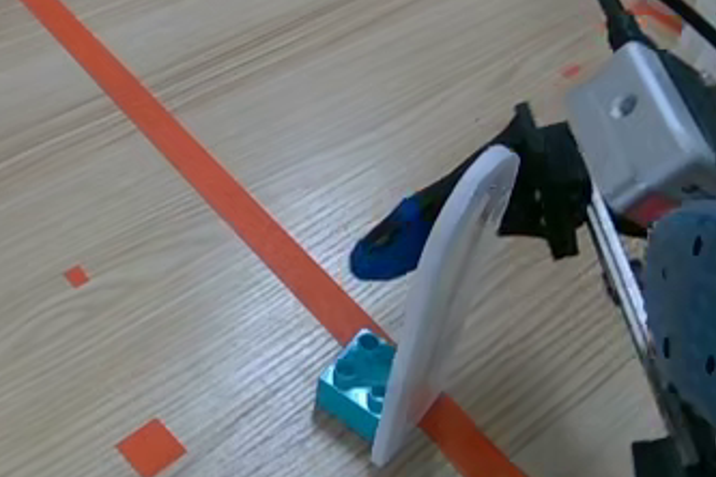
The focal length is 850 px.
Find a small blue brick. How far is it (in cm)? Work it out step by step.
Location: (358, 387)
Endpoints: (338, 420), (388, 345)
Size in pixels = sqrt((388 - 338)^2 + (420 - 345)^2) = 90 px
Real size ≈ 3.6 cm
Distance from the camera = focal length * real size / size in pixels = 850 * 3.6 / 90 = 34.0 cm
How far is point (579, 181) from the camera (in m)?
0.27
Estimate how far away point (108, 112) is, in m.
0.45
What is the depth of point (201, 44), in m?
0.49
